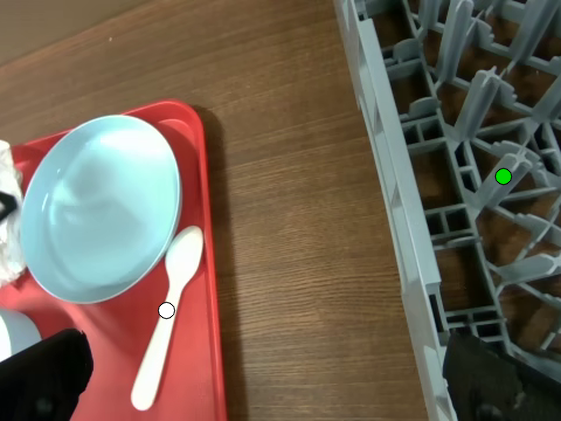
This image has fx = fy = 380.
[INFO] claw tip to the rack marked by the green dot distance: 18 cm
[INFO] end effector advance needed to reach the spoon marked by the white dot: 19 cm
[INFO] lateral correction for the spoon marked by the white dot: left
